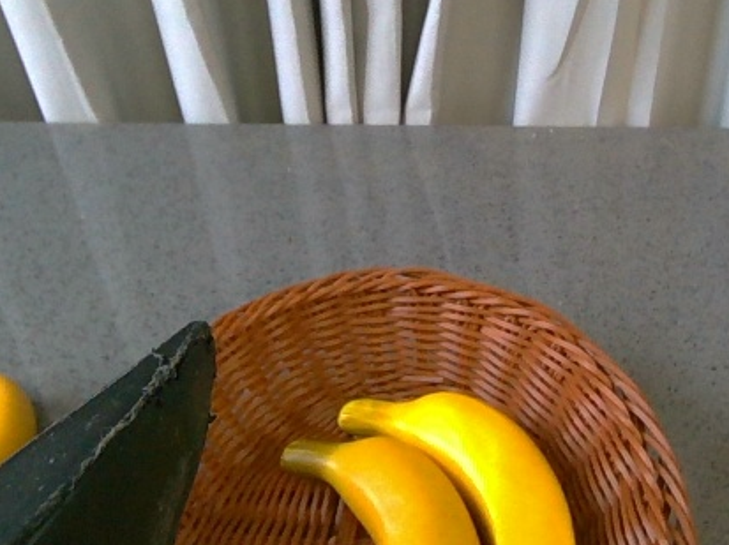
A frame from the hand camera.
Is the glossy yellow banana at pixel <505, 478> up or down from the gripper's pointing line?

It's down in the gripper's frame.

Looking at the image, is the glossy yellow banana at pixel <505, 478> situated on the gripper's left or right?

Right, judging by the image.

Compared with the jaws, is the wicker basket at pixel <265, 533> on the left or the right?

Pretty sure it's left.

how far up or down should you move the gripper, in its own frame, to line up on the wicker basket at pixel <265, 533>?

Shift 21.4 centimetres down.

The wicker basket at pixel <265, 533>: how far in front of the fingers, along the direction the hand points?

Roughly 11.2 centimetres ahead of the tips.

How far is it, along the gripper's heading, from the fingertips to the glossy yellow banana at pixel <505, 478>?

Something like 10.9 centimetres.

